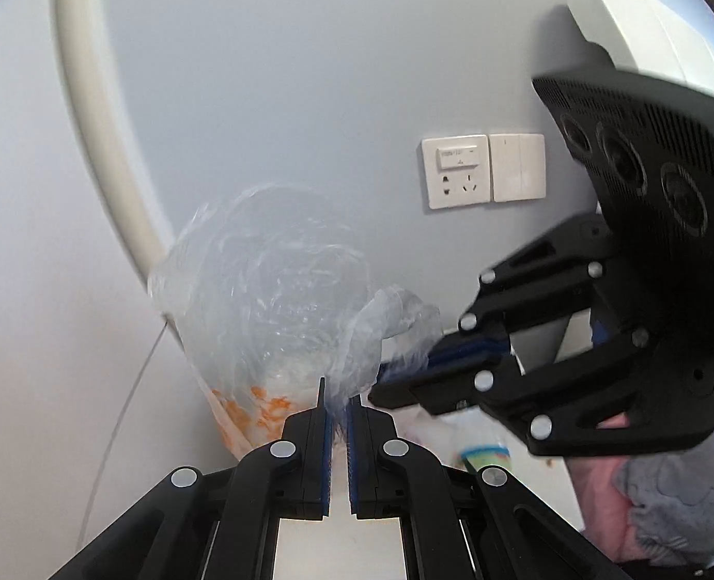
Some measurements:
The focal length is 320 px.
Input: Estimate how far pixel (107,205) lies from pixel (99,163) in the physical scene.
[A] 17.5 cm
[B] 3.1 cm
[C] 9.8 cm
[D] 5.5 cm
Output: D
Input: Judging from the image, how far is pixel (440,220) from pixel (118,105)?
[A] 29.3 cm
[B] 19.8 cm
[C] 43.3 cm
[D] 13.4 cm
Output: C
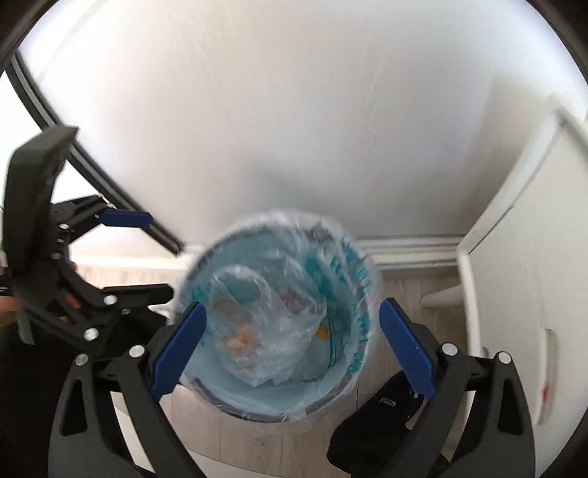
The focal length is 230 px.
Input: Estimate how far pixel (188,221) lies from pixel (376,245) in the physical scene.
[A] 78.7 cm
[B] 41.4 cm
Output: B
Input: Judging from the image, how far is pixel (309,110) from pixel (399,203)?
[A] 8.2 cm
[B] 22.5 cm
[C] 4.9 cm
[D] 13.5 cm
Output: B
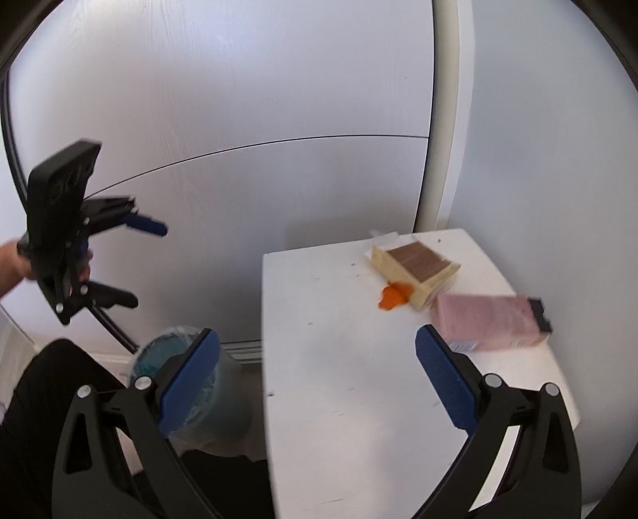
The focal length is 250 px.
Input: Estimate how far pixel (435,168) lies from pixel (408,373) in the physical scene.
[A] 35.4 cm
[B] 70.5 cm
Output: A
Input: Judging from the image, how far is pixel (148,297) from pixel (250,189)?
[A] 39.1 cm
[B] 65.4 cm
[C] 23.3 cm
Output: A
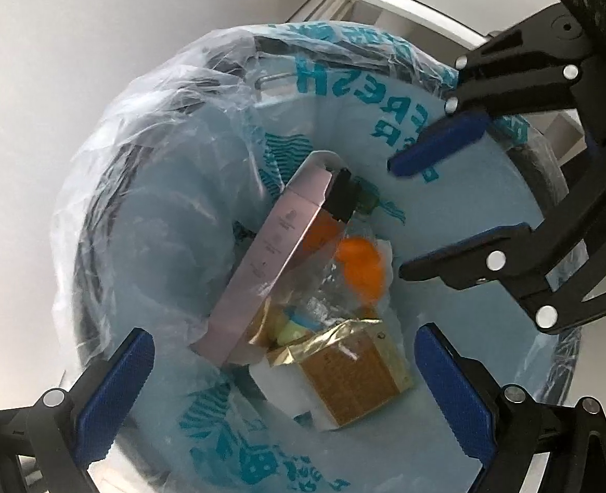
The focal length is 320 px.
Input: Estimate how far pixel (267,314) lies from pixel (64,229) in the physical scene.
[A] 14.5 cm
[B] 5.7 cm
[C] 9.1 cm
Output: A
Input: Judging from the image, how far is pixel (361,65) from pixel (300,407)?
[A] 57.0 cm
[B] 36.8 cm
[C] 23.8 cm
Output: C
